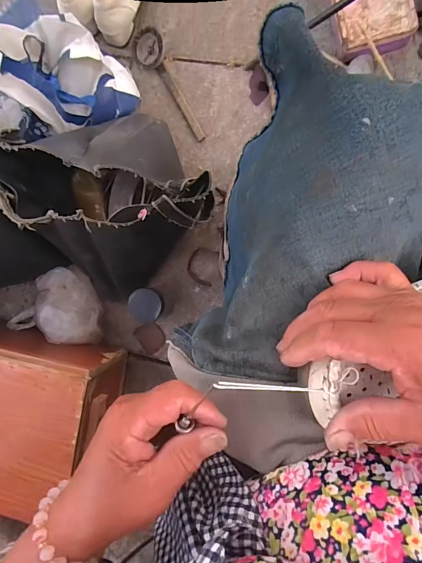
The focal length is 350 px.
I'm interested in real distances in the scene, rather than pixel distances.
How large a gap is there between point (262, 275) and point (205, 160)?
0.479 meters

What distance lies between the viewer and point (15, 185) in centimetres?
53.2

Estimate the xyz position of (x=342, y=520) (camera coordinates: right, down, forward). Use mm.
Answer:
(74, 133, 198)

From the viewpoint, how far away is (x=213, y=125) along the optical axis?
68.2 cm

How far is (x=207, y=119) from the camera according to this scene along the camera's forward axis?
0.684m

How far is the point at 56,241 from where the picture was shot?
51.3 cm

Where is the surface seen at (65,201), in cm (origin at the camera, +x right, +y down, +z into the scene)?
(-26.6, -14.5, 64.5)

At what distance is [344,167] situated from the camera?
0.228 m

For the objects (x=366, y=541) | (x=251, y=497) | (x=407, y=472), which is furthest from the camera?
(x=251, y=497)

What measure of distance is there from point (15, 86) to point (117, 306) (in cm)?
40.5

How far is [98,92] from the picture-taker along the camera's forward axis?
23.77 inches

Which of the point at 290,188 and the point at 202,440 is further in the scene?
the point at 290,188

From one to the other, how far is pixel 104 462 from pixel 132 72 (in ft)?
2.363

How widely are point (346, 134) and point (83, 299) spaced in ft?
1.848

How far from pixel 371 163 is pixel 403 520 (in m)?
0.205

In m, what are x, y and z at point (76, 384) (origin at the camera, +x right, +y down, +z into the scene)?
(-0.198, 0.151, 0.521)

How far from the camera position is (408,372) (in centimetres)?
17.8

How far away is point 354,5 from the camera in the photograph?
0.585 meters

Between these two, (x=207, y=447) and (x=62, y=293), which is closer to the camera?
(x=207, y=447)

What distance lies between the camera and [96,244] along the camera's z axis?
1.699ft

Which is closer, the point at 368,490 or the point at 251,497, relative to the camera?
the point at 368,490

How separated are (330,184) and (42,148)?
40.3 centimetres

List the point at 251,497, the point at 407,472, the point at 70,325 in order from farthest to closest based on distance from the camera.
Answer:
1. the point at 70,325
2. the point at 251,497
3. the point at 407,472
